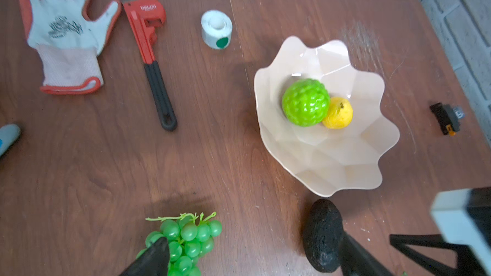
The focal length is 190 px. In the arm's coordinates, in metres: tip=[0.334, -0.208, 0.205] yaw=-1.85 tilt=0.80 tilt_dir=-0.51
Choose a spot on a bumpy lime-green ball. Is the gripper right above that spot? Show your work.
Bumpy lime-green ball: pixel (306, 97)
Going straight down, the gripper lands at: (222, 217)
Error right in the picture ≈ 0.109 m
Error up in the picture ≈ 0.157 m
Picture right, in the arm's axes = (cos(yaw), sin(yaw)) = (cos(-1.85), sin(-1.85)) = (-0.276, -0.961)
Picture up, in the arm's axes = (-sin(yaw), cos(yaw)) = (0.961, -0.276)
Move = error right · picture right + error up · picture up = 0.109 · (-0.276, -0.961) + 0.157 · (0.961, -0.276) = (0.121, -0.148) m
Target = tip + move = (0.334, -0.208) + (0.121, -0.148) = (0.455, -0.356) m
Length of the move = √(0.121² + (-0.148)²) = 0.191 m
Lined up (within 0.02 m)? 0.191 ≥ 0.02, so no
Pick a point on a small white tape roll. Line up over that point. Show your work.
Small white tape roll: pixel (216, 24)
Going straight down, the gripper lands at: (222, 217)
Error right in the picture ≈ -0.027 m
Error up in the picture ≈ 0.298 m
Picture right, in the arm's axes = (cos(yaw), sin(yaw)) = (cos(-1.85), sin(-1.85)) = (-0.276, -0.961)
Picture up, in the arm's axes = (-sin(yaw), cos(yaw)) = (0.961, -0.276)
Move = error right · picture right + error up · picture up = -0.027 · (-0.276, -0.961) + 0.298 · (0.961, -0.276) = (0.294, -0.056) m
Target = tip + move = (0.334, -0.208) + (0.294, -0.056) = (0.628, -0.264) m
Length of the move = √(0.294² + (-0.056)²) = 0.299 m
Lined up already (within 0.02 m)? 0.299 ≥ 0.02, so no
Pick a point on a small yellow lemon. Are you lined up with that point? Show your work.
Small yellow lemon: pixel (339, 116)
Going straight down, the gripper lands at: (222, 217)
Error right in the picture ≈ 0.183 m
Error up in the picture ≈ 0.146 m
Picture right, in the arm's axes = (cos(yaw), sin(yaw)) = (cos(-1.85), sin(-1.85)) = (-0.276, -0.961)
Picture up, in the arm's axes = (-sin(yaw), cos(yaw)) = (0.961, -0.276)
Move = error right · picture right + error up · picture up = 0.183 · (-0.276, -0.961) + 0.146 · (0.961, -0.276) = (0.090, -0.216) m
Target = tip + move = (0.334, -0.208) + (0.090, -0.216) = (0.424, -0.424) m
Length of the move = √(0.090² + (-0.216)²) = 0.234 m
Lined up (within 0.02 m)? 0.234 ≥ 0.02, so no
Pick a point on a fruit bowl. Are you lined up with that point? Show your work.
Fruit bowl: pixel (332, 159)
Going straight down, the gripper lands at: (222, 217)
Error right in the picture ≈ 0.182 m
Error up in the picture ≈ 0.086 m
Picture right, in the arm's axes = (cos(yaw), sin(yaw)) = (cos(-1.85), sin(-1.85)) = (-0.276, -0.961)
Picture up, in the arm's axes = (-sin(yaw), cos(yaw)) = (0.961, -0.276)
Move = error right · picture right + error up · picture up = 0.182 · (-0.276, -0.961) + 0.086 · (0.961, -0.276) = (0.032, -0.199) m
Target = tip + move = (0.334, -0.208) + (0.032, -0.199) = (0.366, -0.407) m
Length of the move = √(0.032² + (-0.199)²) = 0.202 m
Lined up (within 0.02 m)? 0.202 ≥ 0.02, so no
